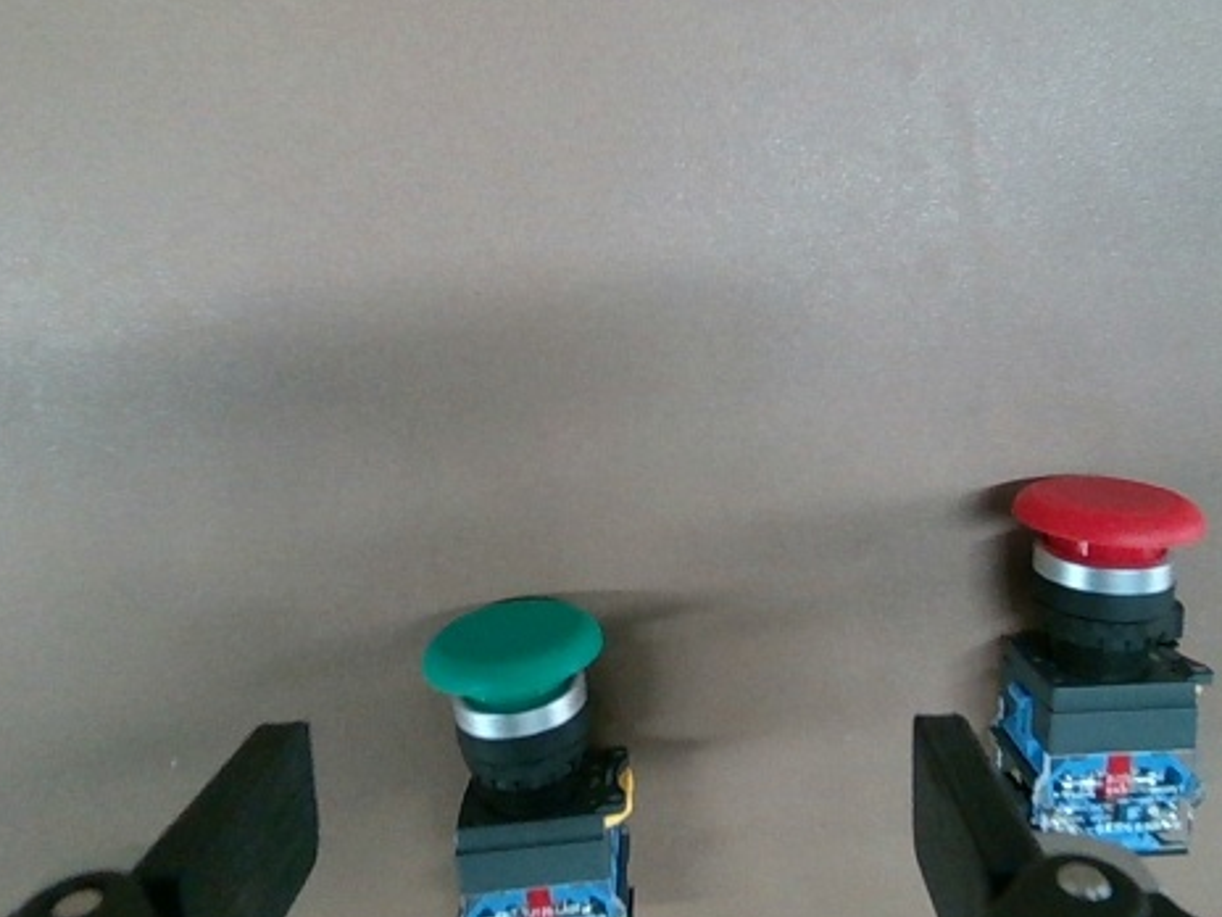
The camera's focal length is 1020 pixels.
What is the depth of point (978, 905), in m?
0.115
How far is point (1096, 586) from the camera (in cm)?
21.1
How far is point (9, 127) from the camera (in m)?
0.223
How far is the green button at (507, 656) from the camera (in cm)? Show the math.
True span: about 3.7 cm
Edges: (430, 682), (600, 626)
Span in pixels = sqrt((600 - 430)^2 + (682 - 626)^2) = 179 px
Depth = focal length * true span / span in pixels = 1020 * 3.7 / 179 = 21.1 cm
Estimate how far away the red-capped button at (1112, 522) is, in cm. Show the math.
True span: about 3.8 cm
Edges: (1014, 513), (1205, 532)
Span in pixels = sqrt((1205 - 1014)^2 + (532 - 513)^2) = 192 px
Depth = focal length * true span / span in pixels = 1020 * 3.8 / 192 = 20.2 cm
